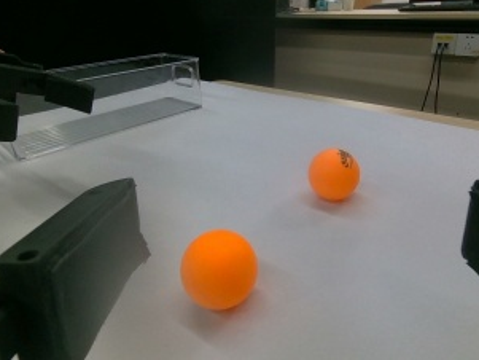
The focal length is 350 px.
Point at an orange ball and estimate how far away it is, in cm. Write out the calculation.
Pixel: (218, 266)
Endpoints: (218, 230), (218, 309)
Apparent size = 309 - 230 = 79 px
Physical size ~ 3.8 cm
Depth = focal length * physical size / apparent size = 350 * 3.8 / 79 = 16.8 cm
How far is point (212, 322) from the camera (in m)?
0.18
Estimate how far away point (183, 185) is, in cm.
30.8
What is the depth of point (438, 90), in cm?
146.2
